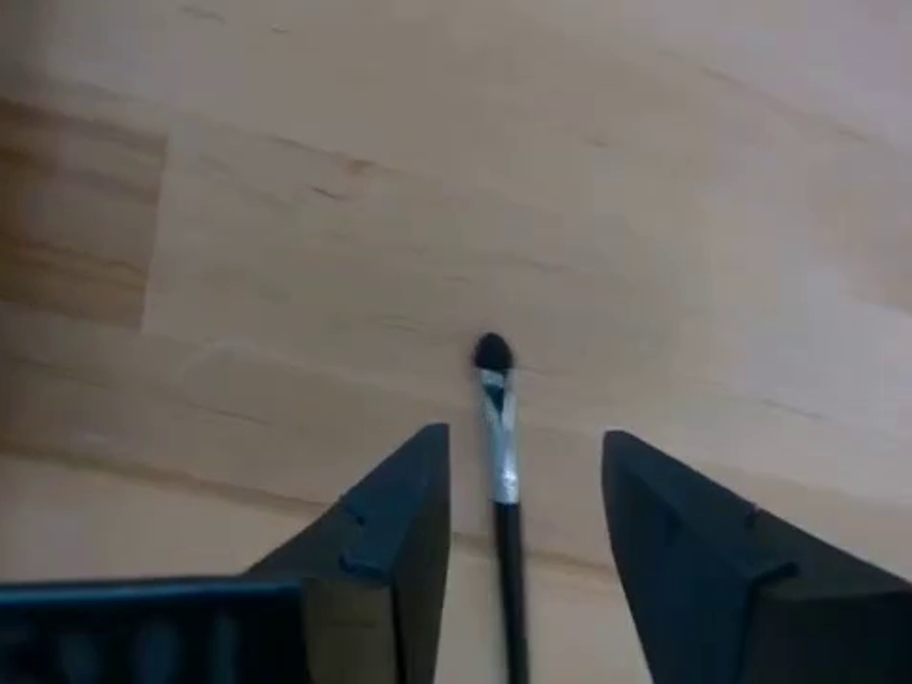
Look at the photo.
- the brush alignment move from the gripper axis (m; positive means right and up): [-0.007, 0.011]
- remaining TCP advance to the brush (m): 0.023
